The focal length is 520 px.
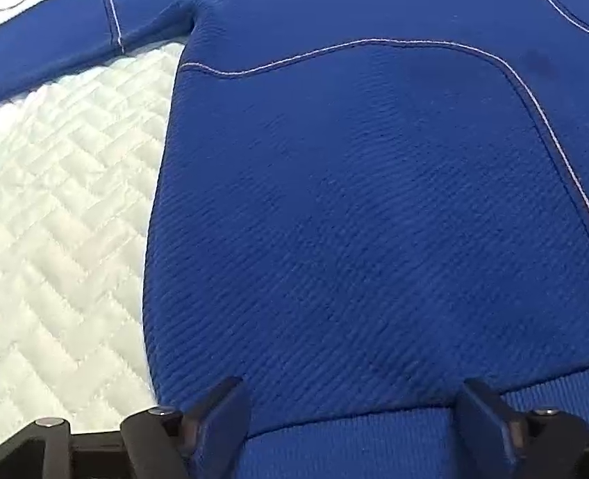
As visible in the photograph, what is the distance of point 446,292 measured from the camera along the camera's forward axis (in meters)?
0.177

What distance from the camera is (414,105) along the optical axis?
0.792 ft

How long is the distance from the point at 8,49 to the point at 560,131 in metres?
0.402

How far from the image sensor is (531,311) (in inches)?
6.57

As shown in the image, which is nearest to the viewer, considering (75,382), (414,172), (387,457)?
(387,457)

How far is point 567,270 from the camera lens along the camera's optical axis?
174 mm

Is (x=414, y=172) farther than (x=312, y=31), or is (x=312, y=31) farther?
(x=312, y=31)

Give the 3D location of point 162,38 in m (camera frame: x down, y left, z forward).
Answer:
(-0.134, 0.091, 0.323)

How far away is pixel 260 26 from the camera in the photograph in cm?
30.7

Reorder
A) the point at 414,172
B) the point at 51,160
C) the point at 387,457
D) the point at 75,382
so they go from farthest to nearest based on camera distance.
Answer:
the point at 51,160
the point at 414,172
the point at 75,382
the point at 387,457

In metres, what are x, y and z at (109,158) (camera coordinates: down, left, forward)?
(-0.042, 0.097, 0.255)

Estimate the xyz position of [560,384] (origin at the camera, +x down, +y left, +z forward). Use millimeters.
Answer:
(47, -86, 149)

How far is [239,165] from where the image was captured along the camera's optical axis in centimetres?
23.1

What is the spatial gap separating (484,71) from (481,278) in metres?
0.132

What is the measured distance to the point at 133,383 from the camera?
17.8 cm

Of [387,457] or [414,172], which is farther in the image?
[414,172]

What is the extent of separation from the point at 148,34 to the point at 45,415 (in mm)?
248

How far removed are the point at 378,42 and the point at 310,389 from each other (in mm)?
202

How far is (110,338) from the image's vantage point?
19.1 cm

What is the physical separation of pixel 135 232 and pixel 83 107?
118mm

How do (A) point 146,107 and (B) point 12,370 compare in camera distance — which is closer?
(B) point 12,370

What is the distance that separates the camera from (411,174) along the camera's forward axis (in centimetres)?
21.3

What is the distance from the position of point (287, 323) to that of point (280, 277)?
0.019m
